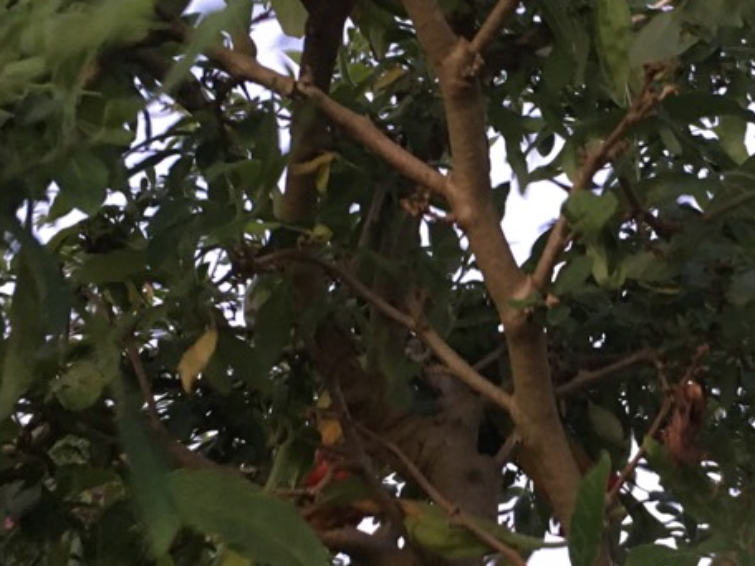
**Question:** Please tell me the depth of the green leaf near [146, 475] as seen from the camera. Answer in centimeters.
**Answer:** 76.5

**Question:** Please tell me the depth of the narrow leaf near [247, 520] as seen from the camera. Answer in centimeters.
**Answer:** 77.1

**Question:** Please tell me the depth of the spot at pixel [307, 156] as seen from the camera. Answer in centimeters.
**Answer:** 100.1

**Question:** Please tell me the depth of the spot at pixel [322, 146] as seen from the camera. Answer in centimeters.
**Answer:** 100.6

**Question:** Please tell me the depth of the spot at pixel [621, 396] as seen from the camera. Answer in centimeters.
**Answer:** 114.3

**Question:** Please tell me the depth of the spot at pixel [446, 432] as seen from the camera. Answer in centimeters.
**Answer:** 107.3

